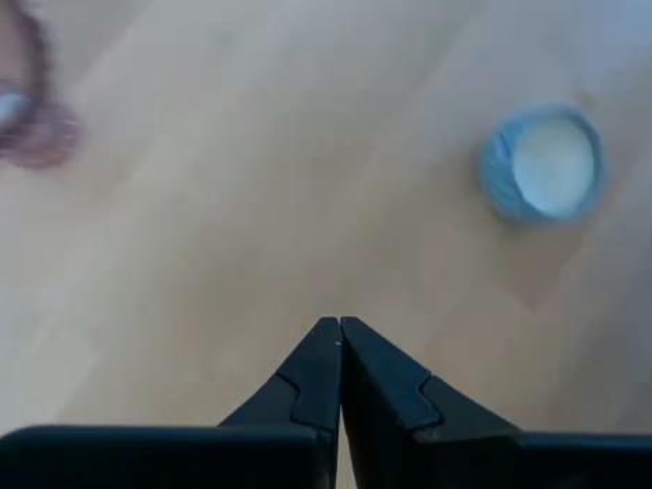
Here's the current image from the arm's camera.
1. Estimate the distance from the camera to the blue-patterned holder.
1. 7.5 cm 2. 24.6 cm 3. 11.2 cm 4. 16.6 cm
2
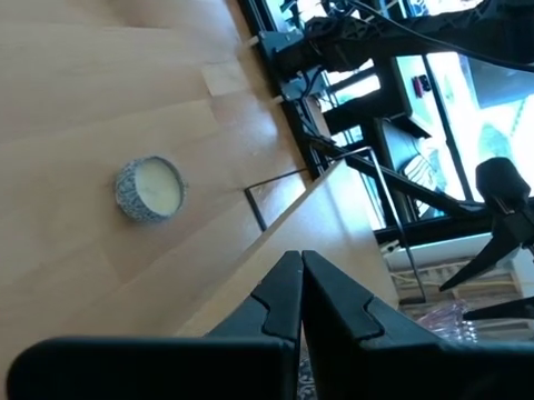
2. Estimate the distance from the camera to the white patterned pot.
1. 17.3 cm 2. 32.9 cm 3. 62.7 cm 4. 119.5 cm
2
